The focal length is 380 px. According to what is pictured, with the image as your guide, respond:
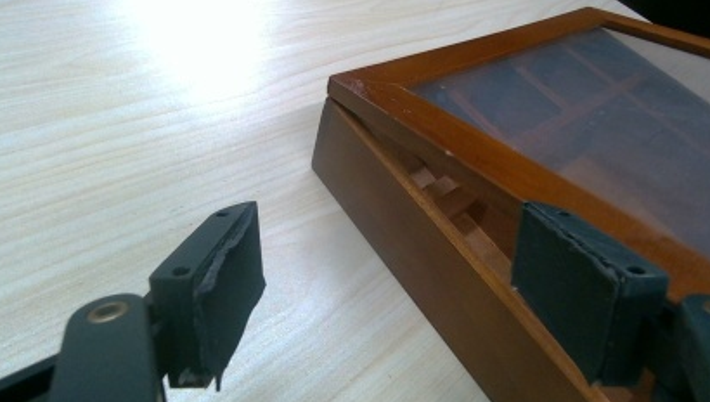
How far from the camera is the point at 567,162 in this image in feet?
0.558

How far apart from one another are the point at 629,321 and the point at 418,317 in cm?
12.1

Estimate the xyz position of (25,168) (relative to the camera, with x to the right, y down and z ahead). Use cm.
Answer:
(-15.6, -1.5, 17.5)

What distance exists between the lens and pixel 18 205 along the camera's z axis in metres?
0.165

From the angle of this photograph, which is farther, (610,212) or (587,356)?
(610,212)

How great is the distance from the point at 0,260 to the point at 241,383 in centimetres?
11.1

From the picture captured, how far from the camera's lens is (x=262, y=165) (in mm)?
210

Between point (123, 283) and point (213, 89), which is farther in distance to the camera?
point (213, 89)

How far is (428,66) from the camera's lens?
0.199 metres

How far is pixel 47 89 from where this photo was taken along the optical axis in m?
0.204

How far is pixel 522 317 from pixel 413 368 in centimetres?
6.1

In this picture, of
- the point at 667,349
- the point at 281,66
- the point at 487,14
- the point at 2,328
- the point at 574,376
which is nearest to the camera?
the point at 667,349

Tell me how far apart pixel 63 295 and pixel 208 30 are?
0.650 ft

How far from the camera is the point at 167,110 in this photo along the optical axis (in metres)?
0.216

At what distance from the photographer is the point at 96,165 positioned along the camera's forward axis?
0.608 feet

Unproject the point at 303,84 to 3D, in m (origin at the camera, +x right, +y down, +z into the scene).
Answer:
(-0.035, -0.080, 0.257)

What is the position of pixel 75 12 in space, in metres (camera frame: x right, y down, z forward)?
(-0.184, -0.124, 0.244)

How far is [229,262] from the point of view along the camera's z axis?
0.078 m

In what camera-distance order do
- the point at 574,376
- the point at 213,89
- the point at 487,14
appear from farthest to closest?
1. the point at 487,14
2. the point at 213,89
3. the point at 574,376

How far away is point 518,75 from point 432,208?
11.3cm

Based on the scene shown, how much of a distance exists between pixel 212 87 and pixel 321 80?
7.3 cm

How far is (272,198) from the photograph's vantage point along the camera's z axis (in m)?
0.199

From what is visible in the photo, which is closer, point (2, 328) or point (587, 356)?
point (587, 356)
